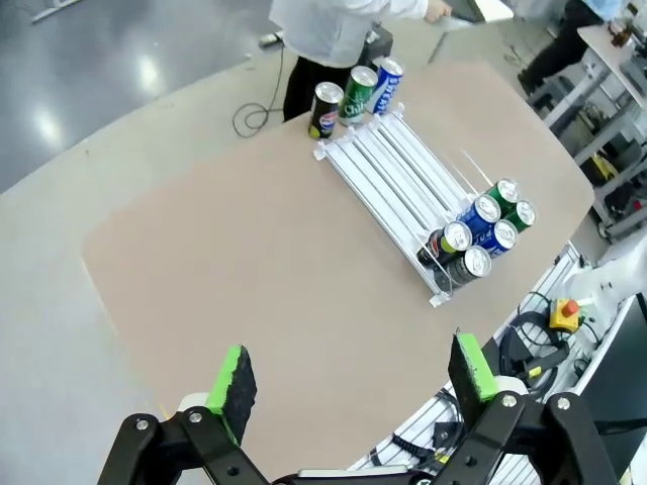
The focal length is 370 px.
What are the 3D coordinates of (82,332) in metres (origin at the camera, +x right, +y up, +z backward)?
(-0.987, -0.353, -1.252)

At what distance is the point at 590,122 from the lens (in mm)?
2323

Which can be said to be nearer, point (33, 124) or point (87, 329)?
point (87, 329)

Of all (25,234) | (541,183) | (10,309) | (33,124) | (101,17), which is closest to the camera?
(541,183)

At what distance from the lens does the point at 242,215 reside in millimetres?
644

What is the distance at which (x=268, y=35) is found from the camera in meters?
2.040

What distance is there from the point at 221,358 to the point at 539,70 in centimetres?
285.0

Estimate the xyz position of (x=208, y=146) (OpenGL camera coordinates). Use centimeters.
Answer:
(-55.3, 49.1, -167.9)

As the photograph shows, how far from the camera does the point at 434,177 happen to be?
0.747 m

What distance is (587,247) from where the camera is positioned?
1.925 meters

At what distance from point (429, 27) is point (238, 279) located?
9.170ft

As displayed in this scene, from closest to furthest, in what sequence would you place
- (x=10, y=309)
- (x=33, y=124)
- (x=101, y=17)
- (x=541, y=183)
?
1. (x=541, y=183)
2. (x=10, y=309)
3. (x=33, y=124)
4. (x=101, y=17)

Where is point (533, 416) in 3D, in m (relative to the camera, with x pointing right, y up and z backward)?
(0.062, -0.050, -0.088)

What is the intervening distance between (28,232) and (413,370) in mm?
1739

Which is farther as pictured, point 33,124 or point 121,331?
point 33,124

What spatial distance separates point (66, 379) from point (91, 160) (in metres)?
1.046

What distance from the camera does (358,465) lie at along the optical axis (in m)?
0.650

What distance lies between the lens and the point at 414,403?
586 mm

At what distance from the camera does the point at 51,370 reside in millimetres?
1161

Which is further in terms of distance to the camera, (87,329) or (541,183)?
(87,329)

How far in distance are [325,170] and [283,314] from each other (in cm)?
29.2

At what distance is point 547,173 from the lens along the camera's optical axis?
84.6 cm

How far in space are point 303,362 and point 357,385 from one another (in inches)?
3.88
